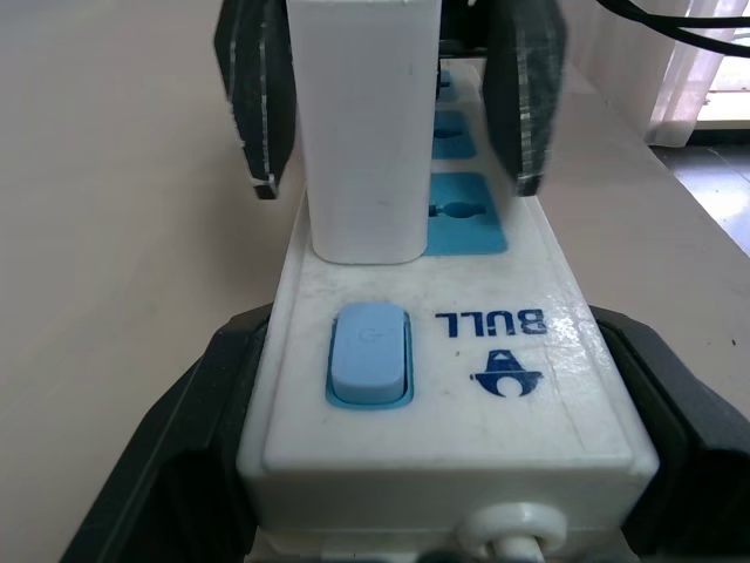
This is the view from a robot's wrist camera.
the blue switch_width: 11 millimeters.
